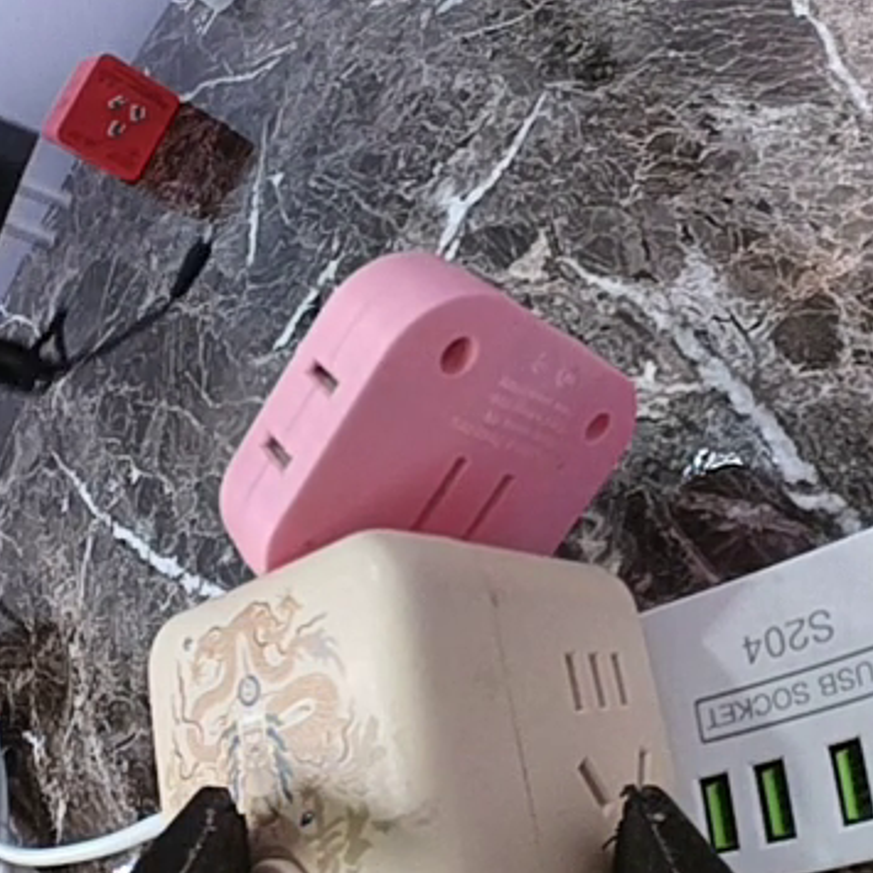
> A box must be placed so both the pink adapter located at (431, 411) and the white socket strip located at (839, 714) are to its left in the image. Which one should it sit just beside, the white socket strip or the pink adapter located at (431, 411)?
The white socket strip
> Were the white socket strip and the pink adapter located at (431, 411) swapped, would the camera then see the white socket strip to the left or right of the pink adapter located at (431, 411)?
Left
